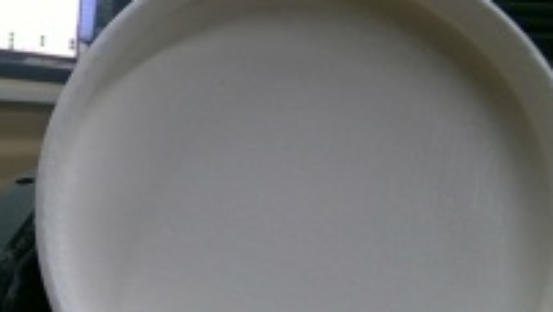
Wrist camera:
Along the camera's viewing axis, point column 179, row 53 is 89 mm out.
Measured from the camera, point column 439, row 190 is 90 mm away.
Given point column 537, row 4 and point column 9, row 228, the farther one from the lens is point column 537, row 4.
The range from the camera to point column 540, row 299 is 82 mm.
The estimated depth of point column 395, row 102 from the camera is 93 mm.
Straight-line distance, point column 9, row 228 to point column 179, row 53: 36 mm.
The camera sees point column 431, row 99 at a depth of 93 mm.
